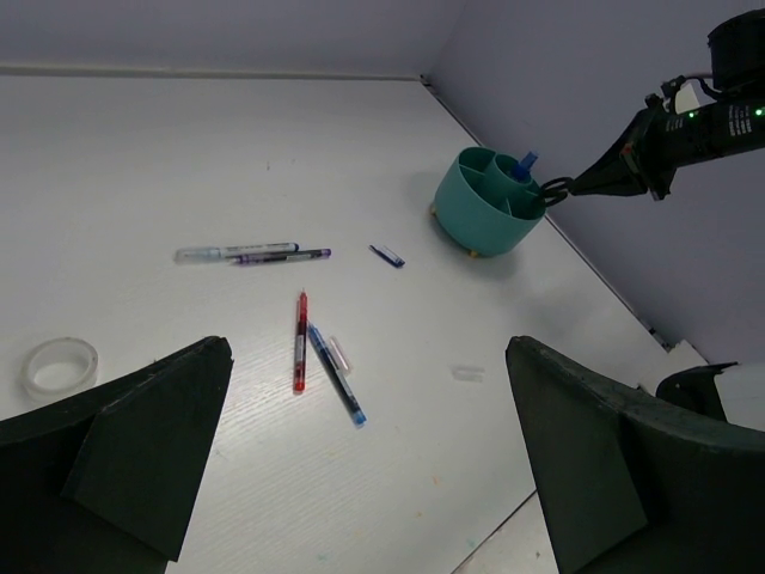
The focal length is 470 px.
the red pen seen at column 299, row 388 forward distance from tips along the approach axis:
13 cm.
gripper advance to level with the blue pen seen at column 314, row 335:
19 cm.
left or right from the gripper to the red pen seen at column 299, row 388:
Left.
the blue pen seen at column 314, row 335 lateral side vs the fingertips:
Left.
